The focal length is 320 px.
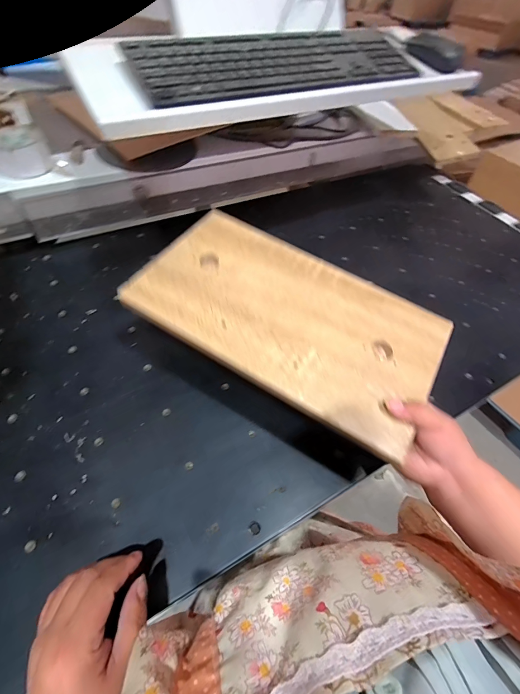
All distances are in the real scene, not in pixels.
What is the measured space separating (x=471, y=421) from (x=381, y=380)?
146.7 cm

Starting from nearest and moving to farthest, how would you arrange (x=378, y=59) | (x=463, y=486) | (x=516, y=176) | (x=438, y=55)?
(x=463, y=486) < (x=378, y=59) < (x=438, y=55) < (x=516, y=176)

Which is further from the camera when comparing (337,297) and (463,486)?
(337,297)

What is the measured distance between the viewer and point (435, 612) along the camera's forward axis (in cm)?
17.6

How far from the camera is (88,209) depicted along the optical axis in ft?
1.840

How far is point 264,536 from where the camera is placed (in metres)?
0.346

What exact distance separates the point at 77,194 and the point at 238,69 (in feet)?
1.034

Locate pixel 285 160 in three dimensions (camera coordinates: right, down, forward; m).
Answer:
(0.055, -0.395, 0.687)

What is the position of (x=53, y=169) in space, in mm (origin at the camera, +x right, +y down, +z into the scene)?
(-338, -291, 533)

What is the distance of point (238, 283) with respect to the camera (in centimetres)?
41.3

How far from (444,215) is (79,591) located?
89.5 centimetres

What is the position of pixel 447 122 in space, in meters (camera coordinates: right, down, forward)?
(0.417, -0.499, 0.724)

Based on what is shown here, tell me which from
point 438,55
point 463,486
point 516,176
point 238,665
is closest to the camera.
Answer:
point 238,665

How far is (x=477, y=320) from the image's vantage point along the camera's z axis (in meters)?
0.552

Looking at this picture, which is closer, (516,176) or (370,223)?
(370,223)

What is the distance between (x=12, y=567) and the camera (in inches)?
12.26

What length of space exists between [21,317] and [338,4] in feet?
2.357

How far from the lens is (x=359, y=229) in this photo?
27.18 inches

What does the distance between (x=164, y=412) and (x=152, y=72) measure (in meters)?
0.407

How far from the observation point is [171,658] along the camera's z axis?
189 mm

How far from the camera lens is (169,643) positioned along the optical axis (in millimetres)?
194

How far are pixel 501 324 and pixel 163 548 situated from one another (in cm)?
60.5

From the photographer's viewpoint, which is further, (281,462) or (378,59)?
(378,59)
